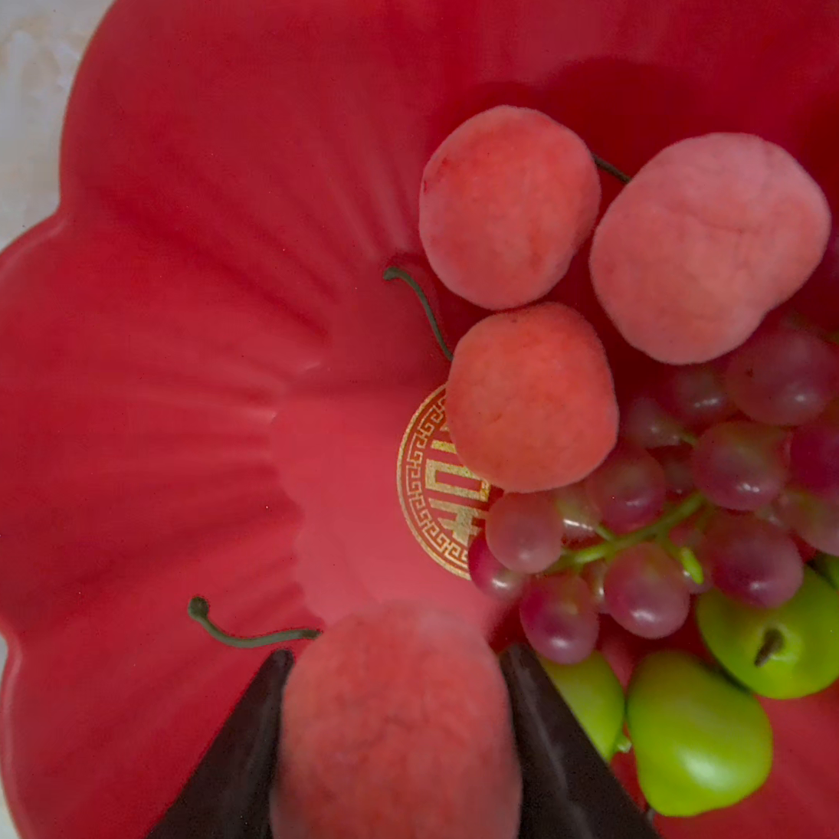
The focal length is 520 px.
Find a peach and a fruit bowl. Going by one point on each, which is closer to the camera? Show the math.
Peach: at (508, 190), depth ≈ 10.9 cm
Fruit bowl: at (186, 378), depth ≈ 13.8 cm
Compare the depths: 10.9 < 13.8
Closer: peach
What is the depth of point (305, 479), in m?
0.153
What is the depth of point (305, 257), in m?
0.140
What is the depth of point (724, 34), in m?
0.109
